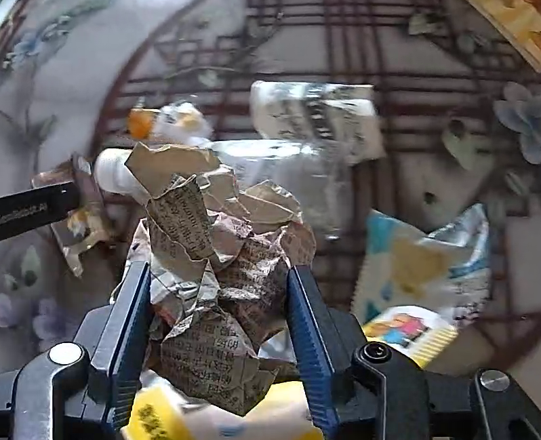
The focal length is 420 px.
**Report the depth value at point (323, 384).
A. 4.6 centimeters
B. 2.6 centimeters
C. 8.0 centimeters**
C

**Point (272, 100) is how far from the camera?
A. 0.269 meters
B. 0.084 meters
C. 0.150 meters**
A

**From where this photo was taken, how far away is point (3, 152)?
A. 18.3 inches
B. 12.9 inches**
B

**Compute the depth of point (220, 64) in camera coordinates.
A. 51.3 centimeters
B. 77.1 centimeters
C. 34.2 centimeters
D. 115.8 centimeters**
C

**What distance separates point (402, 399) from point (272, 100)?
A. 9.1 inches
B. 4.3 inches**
A

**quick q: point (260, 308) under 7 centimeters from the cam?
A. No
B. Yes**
A

